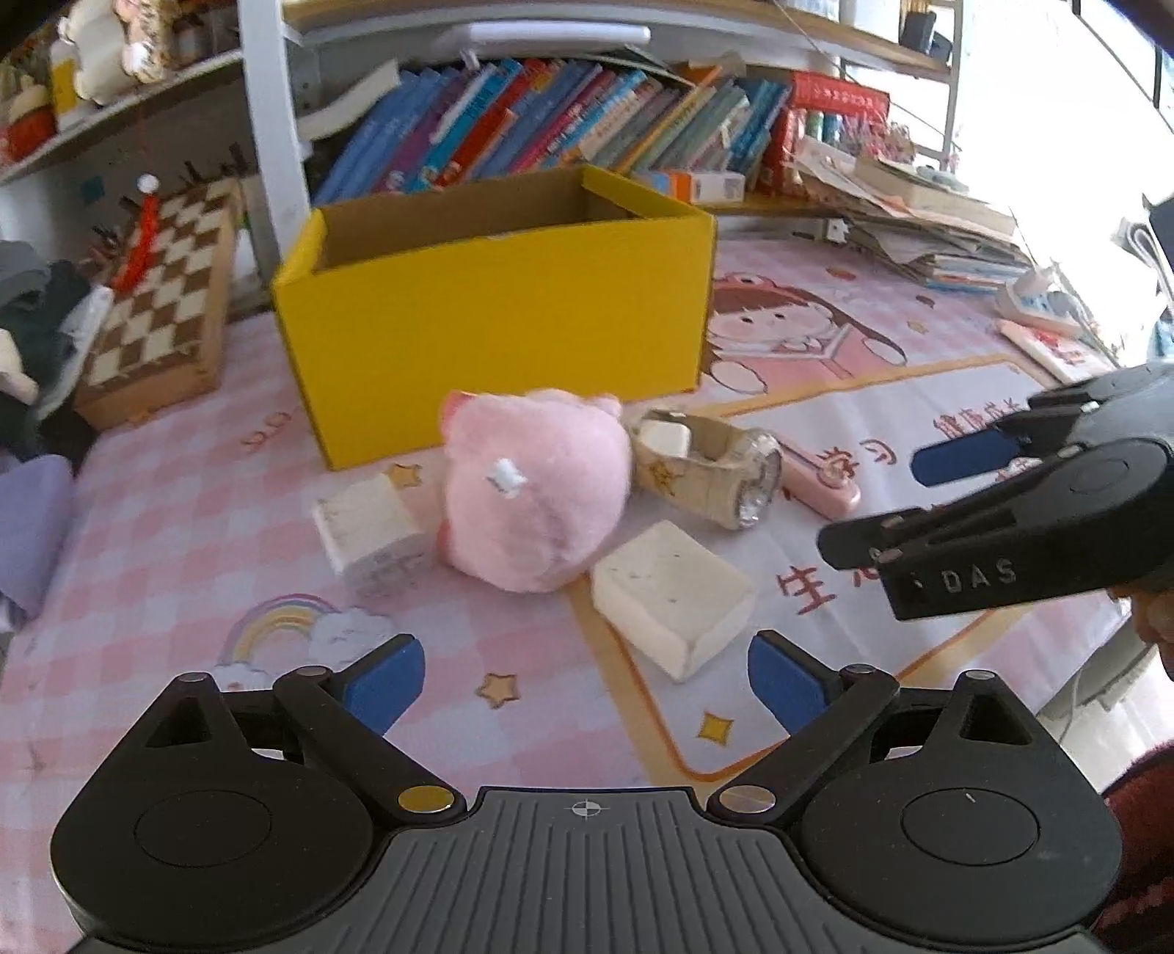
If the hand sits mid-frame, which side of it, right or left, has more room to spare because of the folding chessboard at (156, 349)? right
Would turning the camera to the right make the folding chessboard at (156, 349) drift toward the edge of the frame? yes
